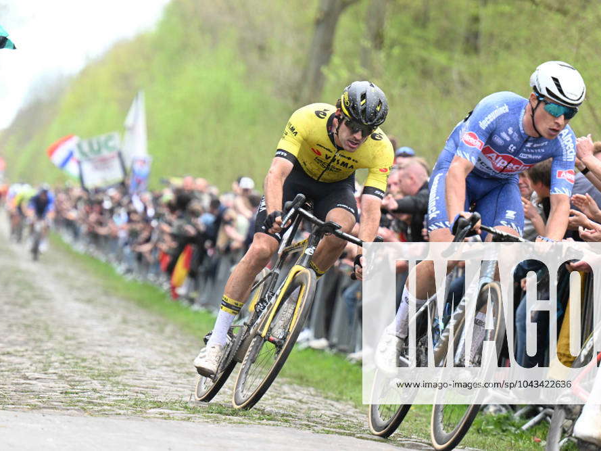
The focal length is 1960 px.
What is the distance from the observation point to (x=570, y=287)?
1397cm

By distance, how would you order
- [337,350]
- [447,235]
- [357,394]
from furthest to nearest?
[337,350]
[357,394]
[447,235]

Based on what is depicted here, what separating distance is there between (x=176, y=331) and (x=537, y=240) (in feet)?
58.3

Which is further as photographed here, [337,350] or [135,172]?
[135,172]

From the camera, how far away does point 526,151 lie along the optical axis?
1350 cm

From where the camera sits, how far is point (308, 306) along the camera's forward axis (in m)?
12.4

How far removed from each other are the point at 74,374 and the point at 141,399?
9.55 feet

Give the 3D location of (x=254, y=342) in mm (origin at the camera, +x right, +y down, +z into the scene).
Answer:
(-313, 795, 13312)

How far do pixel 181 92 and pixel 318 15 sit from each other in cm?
3078

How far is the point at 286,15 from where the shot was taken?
58093 mm

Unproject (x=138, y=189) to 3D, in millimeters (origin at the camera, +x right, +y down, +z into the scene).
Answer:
(-4966, -1101, 60173)

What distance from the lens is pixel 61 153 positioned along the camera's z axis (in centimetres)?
6363

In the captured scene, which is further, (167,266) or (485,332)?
(167,266)

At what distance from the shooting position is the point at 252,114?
68.1 m

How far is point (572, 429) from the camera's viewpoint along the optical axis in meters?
10.1

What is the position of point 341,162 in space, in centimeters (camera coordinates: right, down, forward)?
(30, -46, 1425)

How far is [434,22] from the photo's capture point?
47947mm

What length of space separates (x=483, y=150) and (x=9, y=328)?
1200cm

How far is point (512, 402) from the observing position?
15.0m

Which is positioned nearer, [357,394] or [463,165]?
[463,165]

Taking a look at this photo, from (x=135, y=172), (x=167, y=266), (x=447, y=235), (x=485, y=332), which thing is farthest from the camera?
(x=135, y=172)

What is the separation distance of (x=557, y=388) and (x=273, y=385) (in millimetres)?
7416

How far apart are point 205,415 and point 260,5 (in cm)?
4988
